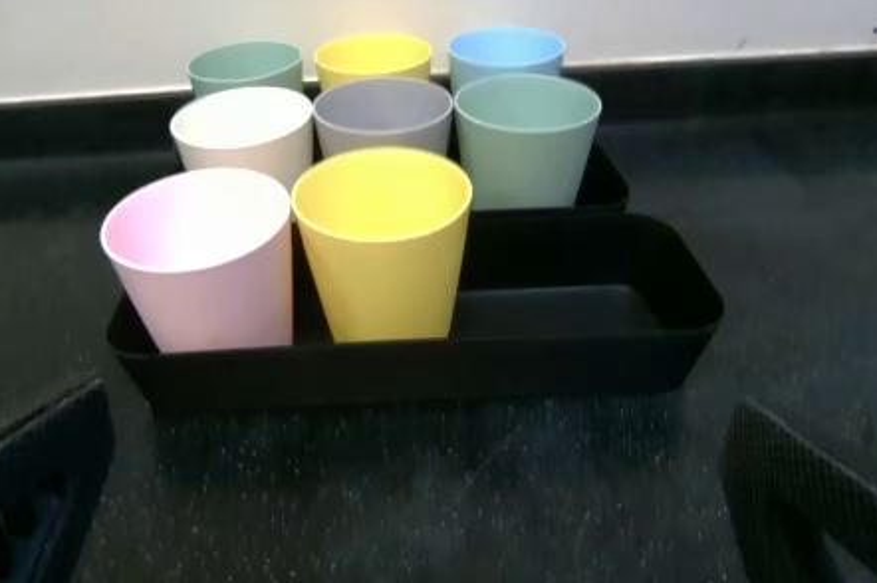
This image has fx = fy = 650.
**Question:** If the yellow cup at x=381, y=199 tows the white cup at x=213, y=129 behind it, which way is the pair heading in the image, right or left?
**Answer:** right

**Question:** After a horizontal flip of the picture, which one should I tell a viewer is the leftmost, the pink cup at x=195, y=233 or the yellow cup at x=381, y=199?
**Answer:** the yellow cup

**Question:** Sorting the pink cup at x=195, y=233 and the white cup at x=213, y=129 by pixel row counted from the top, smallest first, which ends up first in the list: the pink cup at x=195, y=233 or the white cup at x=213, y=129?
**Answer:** the white cup

